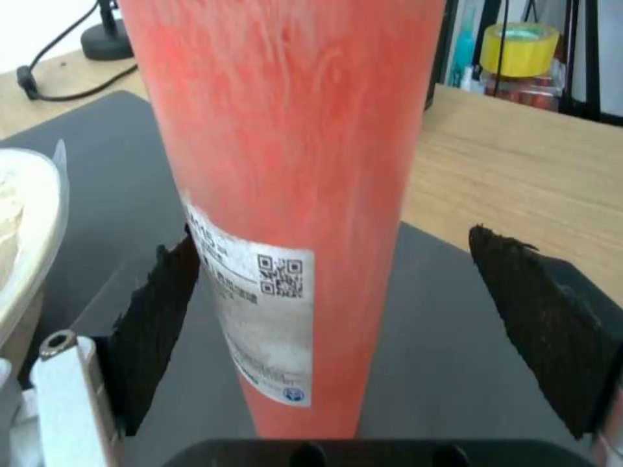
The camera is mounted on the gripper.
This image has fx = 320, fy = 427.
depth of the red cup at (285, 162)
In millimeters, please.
59
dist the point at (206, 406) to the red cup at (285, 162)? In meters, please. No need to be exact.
0.16
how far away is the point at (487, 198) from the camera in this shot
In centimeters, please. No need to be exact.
29
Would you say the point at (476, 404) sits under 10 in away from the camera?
yes
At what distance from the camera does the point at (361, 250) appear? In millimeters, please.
76
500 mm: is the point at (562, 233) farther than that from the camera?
no
